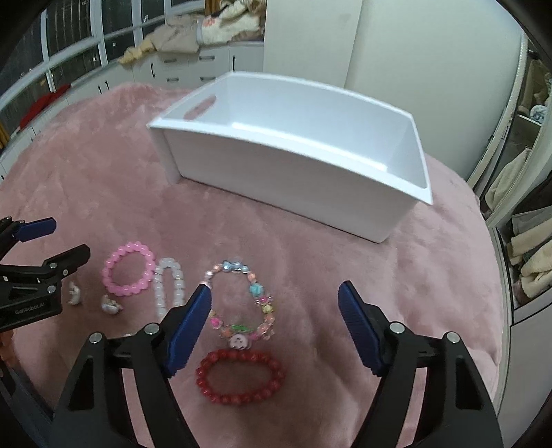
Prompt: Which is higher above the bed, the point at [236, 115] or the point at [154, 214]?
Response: It's the point at [236, 115].

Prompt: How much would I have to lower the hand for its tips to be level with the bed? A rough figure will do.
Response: The drop is 0.06 m.

